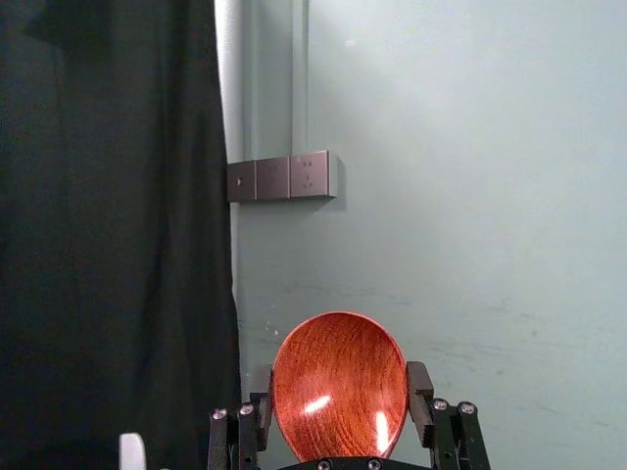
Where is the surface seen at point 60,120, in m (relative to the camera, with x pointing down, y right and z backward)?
(-0.204, -0.446, -0.676)

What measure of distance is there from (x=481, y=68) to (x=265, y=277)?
1.912ft

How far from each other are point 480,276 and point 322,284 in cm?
30.3

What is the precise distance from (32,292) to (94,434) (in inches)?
12.14

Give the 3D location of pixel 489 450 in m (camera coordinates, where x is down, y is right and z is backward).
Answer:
(0.355, 0.291, -0.630)

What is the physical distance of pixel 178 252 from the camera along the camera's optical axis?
82.9 cm

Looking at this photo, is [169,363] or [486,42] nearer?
[486,42]

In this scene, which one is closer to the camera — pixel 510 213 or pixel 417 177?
pixel 510 213

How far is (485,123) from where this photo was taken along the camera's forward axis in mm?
621

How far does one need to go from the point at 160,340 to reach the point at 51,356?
7.73 inches

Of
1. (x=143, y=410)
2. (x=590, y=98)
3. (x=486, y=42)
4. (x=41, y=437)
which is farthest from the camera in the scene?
(x=143, y=410)

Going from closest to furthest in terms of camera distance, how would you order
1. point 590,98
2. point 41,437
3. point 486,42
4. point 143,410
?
1. point 590,98
2. point 486,42
3. point 41,437
4. point 143,410

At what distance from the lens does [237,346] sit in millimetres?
895

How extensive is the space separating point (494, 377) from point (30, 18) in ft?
3.22

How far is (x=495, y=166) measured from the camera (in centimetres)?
61.6

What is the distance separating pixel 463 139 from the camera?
2.095ft

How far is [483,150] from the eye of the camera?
0.62m

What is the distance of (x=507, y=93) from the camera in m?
0.60

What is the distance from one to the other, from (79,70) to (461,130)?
0.69 m

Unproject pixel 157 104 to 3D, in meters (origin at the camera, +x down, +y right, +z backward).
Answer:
(-0.269, -0.318, -0.784)

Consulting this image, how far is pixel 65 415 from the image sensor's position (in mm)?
705

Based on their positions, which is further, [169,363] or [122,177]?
[169,363]

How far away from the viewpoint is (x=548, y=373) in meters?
0.58
